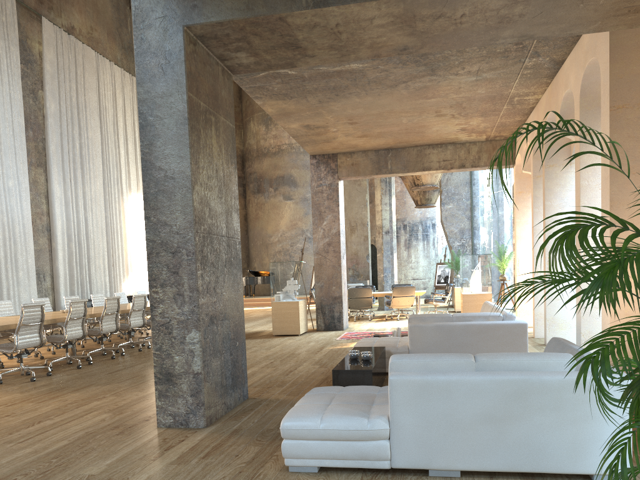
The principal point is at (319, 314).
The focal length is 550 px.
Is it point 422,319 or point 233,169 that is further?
point 422,319

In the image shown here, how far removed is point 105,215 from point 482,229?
31536 millimetres

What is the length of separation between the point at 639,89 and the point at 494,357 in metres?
3.77

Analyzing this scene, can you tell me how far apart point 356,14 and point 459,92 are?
4325mm

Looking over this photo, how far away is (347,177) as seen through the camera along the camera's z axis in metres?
11.8

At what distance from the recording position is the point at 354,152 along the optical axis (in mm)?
11785

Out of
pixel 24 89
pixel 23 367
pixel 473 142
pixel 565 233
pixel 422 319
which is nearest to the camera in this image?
pixel 565 233

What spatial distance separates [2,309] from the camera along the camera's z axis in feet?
30.3

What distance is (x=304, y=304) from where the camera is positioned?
11845 mm

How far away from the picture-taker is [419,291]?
14673 mm

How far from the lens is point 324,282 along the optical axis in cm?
1214

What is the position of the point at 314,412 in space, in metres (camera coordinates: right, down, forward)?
(-0.04, 0.63, 3.53)

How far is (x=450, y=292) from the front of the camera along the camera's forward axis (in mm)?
14447

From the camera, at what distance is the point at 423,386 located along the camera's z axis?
10.7 feet

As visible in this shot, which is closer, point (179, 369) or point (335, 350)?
point (179, 369)

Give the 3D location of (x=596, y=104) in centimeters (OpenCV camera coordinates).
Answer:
(323, -245, 641)

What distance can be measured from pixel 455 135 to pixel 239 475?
9.13m

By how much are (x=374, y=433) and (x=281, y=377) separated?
11.5 ft

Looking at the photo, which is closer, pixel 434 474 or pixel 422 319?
pixel 434 474

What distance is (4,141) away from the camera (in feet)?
45.0

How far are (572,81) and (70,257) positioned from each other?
14084mm

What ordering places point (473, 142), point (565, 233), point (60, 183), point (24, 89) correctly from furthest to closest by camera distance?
1. point (60, 183)
2. point (24, 89)
3. point (473, 142)
4. point (565, 233)

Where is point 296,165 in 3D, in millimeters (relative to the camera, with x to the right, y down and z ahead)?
(-1095, -6959, 25660)
